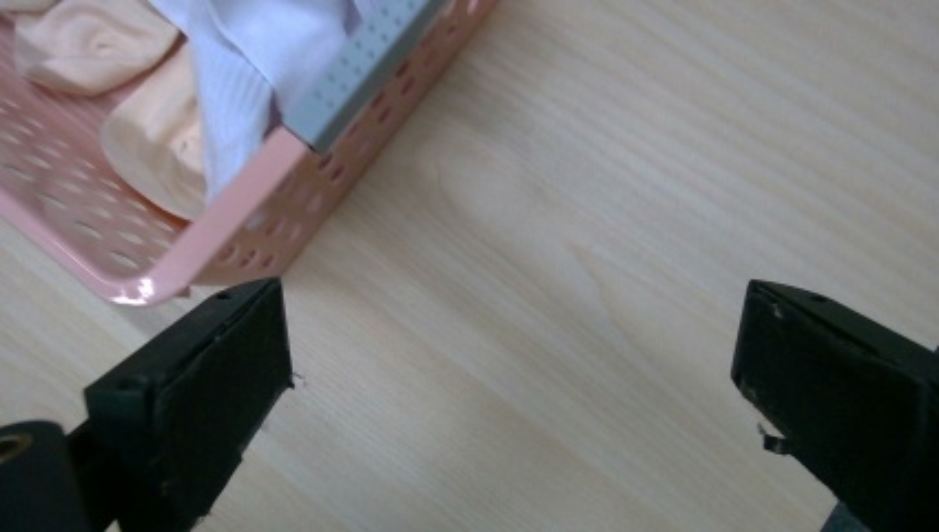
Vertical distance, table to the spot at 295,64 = 0.039 m
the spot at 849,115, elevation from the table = 0.000 m
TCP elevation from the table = 0.092 m
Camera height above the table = 0.205 m
